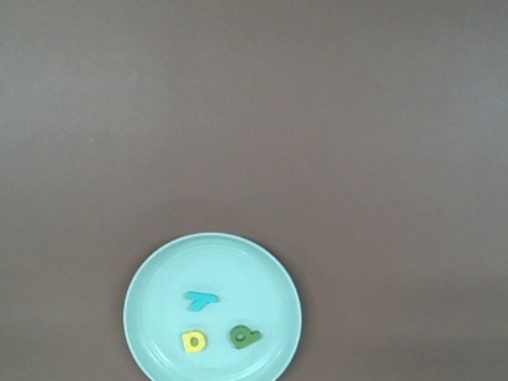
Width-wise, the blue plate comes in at 19.8 centimetres.
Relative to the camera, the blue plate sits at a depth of 59.1 centimetres.
